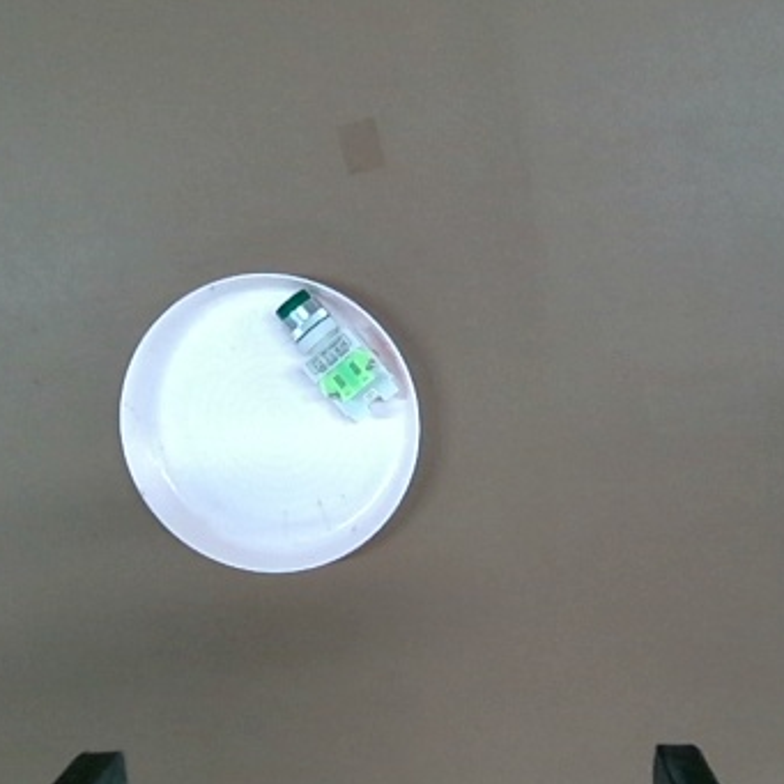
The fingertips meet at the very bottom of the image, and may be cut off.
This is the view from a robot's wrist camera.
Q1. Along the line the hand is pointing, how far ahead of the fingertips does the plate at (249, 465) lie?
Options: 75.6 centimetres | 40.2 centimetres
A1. 40.2 centimetres

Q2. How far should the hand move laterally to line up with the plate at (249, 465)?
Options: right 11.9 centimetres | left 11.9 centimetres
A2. left 11.9 centimetres

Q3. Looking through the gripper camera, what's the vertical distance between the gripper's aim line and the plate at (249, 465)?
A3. Up 0.5 centimetres

